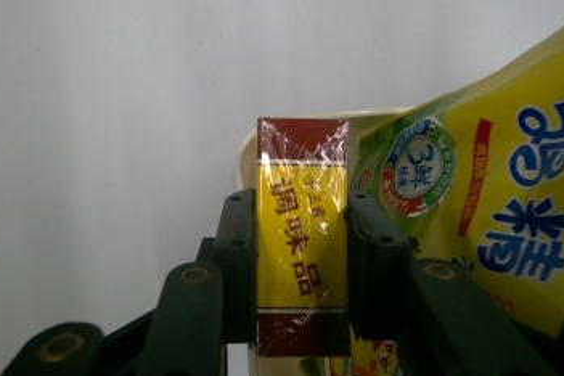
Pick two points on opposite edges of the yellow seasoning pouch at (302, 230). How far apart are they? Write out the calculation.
Real span ≈ 6.3 cm
Endpoints: (302, 119), (302, 355)
Span in pixels = 355 − 119 = 236 px
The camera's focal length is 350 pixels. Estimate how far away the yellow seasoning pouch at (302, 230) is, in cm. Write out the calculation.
Depth = focal length × real span ÷ span in pixels = 350 × 6.3 ÷ 236 = 9.3 cm
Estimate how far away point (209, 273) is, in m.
0.071
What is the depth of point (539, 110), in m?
0.093
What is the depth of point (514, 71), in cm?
10.5
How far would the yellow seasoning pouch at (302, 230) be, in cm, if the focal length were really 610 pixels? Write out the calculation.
Depth = focal length × real span ÷ span in pixels = 610 × 6.3 ÷ 236 = 16.3 cm
